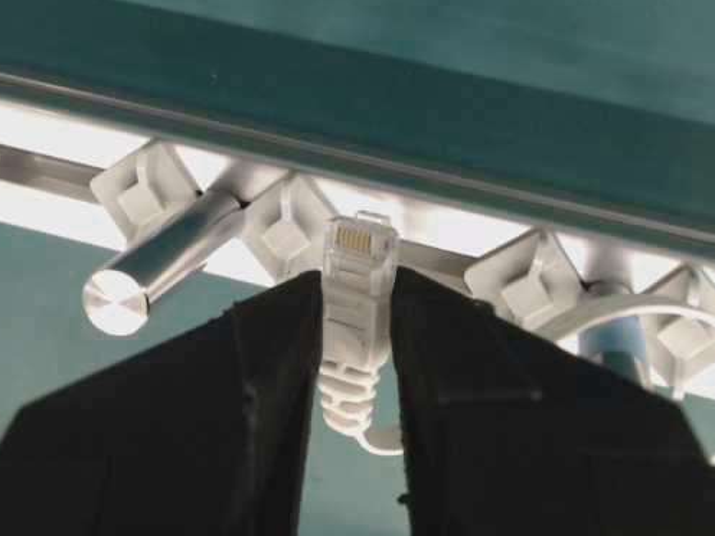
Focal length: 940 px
> how far behind the spot at <446, 345>, depth-wise, is the spot at <639, 71>? Answer in a sentence.
Taking the spot at <446, 345> as the reference, the spot at <639, 71> is farther away by 9.1 centimetres.
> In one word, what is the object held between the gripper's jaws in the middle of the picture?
Connector
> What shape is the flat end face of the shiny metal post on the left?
Round, like a disc
> The silver cylindrical post @ <167, 271> is how far from the camera? Answer in a sentence.
Seen from the camera, the silver cylindrical post @ <167, 271> lies at a depth of 16.4 centimetres.
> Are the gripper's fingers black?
Yes, the gripper's fingers are black.
